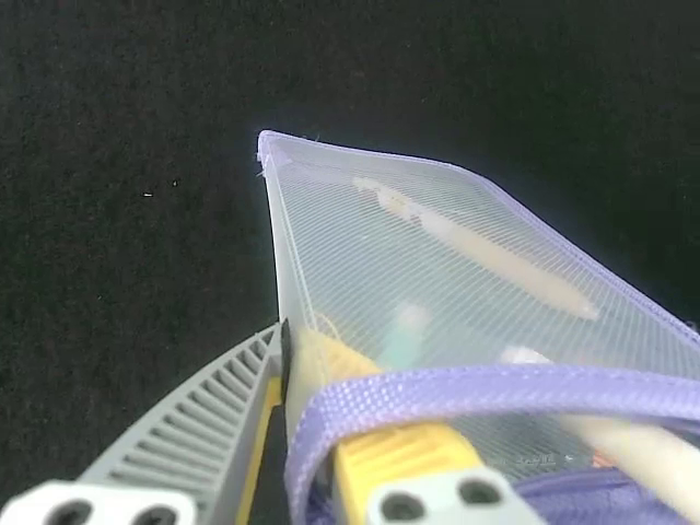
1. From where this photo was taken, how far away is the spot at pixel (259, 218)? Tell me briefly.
The distance from the camera to the spot at pixel (259, 218) is 10.6 inches.
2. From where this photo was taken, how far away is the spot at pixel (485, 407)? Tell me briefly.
The distance from the camera to the spot at pixel (485, 407) is 3.7 inches.
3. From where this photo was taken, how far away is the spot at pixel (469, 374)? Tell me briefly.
The distance from the camera to the spot at pixel (469, 374) is 3.8 inches.
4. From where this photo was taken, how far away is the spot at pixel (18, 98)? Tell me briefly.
The distance from the camera to the spot at pixel (18, 98) is 10.1 inches.
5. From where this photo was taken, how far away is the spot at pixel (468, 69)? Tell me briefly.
The distance from the camera to the spot at pixel (468, 69) is 11.2 inches.
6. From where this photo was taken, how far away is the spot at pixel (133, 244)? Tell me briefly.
The distance from the camera to the spot at pixel (133, 244) is 10.2 inches.
